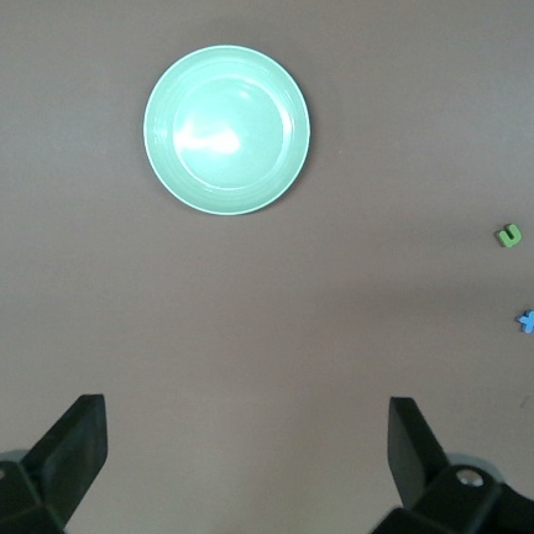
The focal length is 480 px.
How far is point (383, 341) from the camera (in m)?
0.63
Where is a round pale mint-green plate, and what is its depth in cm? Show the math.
Pixel: (225, 116)
Opposite edges: (226, 46), (226, 214)
Apparent size = 214 - 46 = 168 px
True size ≈ 19.9 cm
Depth = focal length × true size / apparent size = 480 × 19.9 / 168 = 56.9 cm
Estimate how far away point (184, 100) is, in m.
0.59
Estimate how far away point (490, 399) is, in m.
0.64
